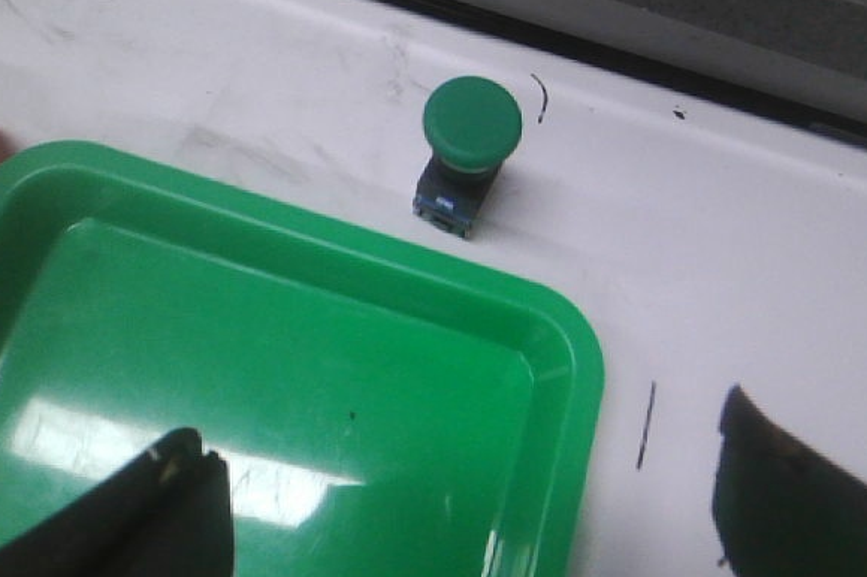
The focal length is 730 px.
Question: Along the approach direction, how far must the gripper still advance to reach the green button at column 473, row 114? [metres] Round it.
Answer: About 0.18 metres.

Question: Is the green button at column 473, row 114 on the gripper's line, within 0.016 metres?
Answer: No.

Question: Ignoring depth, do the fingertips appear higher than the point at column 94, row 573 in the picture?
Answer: Yes.

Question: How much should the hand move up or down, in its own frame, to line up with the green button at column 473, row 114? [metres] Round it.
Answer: Up 0.03 metres.

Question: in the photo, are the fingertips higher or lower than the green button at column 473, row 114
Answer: Lower.

